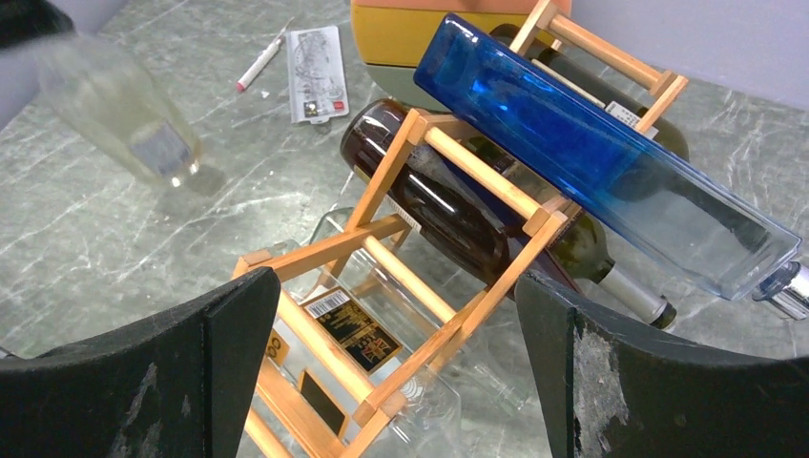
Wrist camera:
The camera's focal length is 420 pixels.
**Question:** Given a maximum fingertip travel of 400 millimeters, is the black label @ x=355, y=329 out of reach of the gripper?
Options: Yes | No
**Answer:** No

**Question:** Which should be considered closer to the gripper's fingertips, the orange-tan wine rack @ x=436, y=129 or the blue bottle @ x=700, y=231?
Options: the orange-tan wine rack | the blue bottle
**Answer:** the orange-tan wine rack

